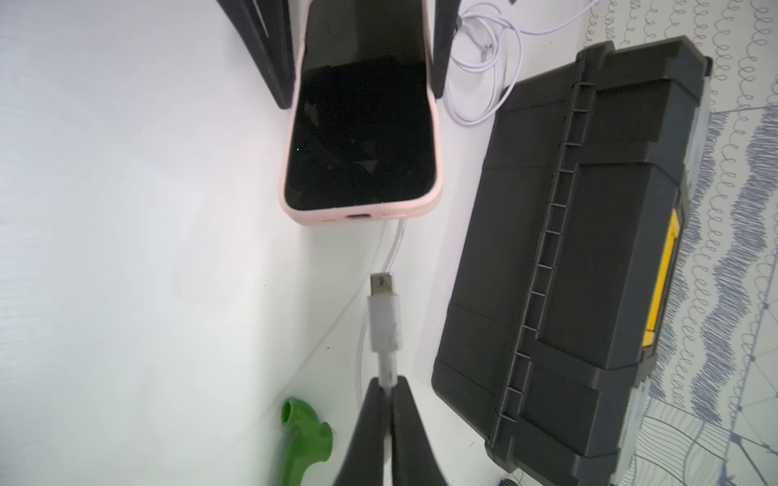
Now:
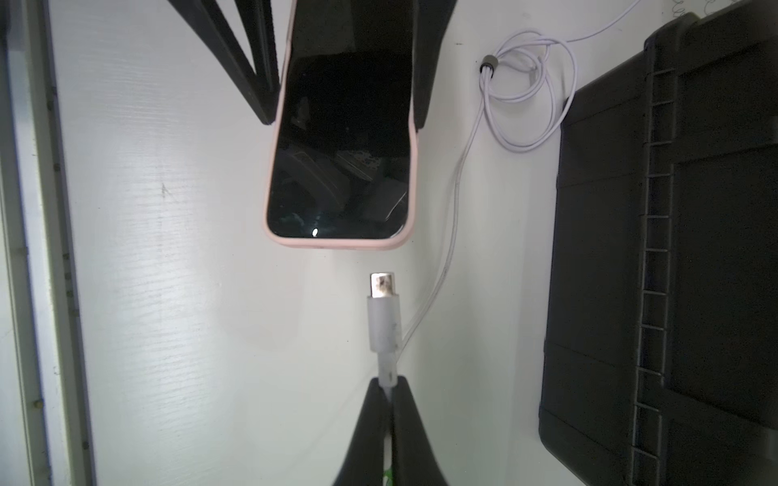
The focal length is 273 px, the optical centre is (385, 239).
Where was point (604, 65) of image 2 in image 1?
[535, 69]
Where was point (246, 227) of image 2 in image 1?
[135, 109]
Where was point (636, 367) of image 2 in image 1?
[521, 324]
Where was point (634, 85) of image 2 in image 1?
[562, 90]
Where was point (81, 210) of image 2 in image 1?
out of view
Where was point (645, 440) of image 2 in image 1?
[516, 381]
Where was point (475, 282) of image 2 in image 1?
[404, 240]
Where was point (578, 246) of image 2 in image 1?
[492, 223]
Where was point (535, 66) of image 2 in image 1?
[490, 43]
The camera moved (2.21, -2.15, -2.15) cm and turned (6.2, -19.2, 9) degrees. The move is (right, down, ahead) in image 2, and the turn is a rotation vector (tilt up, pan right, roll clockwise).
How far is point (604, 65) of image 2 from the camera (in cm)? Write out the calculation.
Match in image 1: (535, 69)
Lens distortion: small, but non-square pixels can throw off triangulation
Depth by eye ≈ 37.6 cm
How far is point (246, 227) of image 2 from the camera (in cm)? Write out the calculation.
Match in image 1: (135, 109)
Lens distortion: small, but non-square pixels can throw off triangulation
Depth by eye ≈ 21.6 cm
